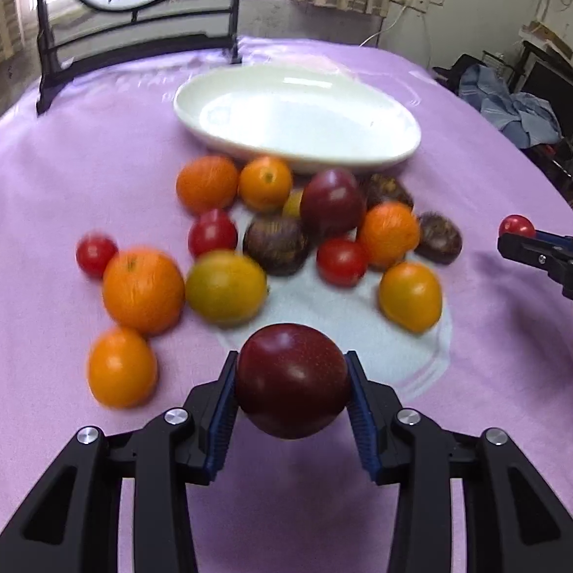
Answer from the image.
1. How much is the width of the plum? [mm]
Around 40 millimetres.
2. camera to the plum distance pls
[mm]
Around 93 millimetres.
